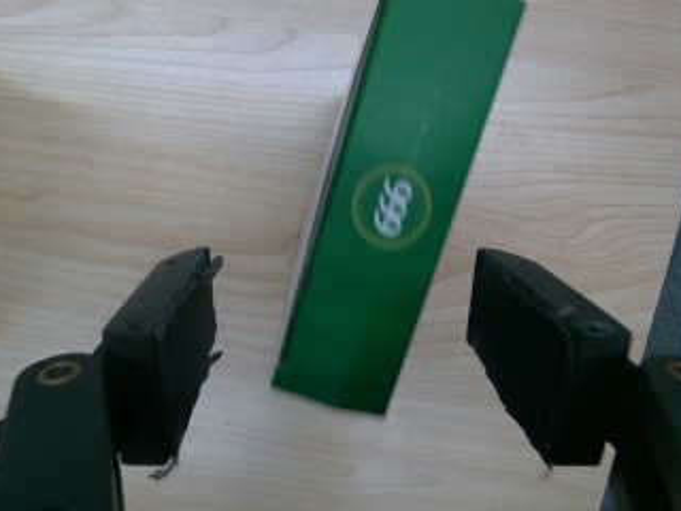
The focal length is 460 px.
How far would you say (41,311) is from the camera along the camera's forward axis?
23.1cm

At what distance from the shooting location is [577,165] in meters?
0.246

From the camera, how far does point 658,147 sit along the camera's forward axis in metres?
0.249

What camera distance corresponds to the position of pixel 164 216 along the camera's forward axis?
9.01 inches

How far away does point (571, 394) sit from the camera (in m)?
0.073

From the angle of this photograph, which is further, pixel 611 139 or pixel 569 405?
pixel 611 139

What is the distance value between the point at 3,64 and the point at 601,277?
1.057 feet

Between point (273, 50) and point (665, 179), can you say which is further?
point (665, 179)

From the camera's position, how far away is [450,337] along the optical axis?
0.255m

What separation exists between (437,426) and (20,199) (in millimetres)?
252

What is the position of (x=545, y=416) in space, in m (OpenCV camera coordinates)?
(0.033, 0.026, 0.077)

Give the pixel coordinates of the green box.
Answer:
(399, 201)

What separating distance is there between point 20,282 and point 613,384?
258 millimetres

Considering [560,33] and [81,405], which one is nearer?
[81,405]

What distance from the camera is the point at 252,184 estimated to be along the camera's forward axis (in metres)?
0.231

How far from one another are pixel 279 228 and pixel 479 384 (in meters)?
0.139

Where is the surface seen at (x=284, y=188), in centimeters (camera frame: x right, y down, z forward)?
(-2.9, -3.4, 23.3)

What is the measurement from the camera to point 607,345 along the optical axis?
70 millimetres
